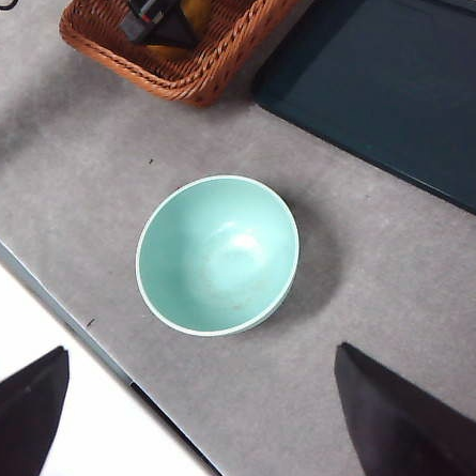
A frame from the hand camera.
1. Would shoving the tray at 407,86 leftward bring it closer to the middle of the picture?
Yes
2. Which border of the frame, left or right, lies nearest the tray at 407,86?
Right
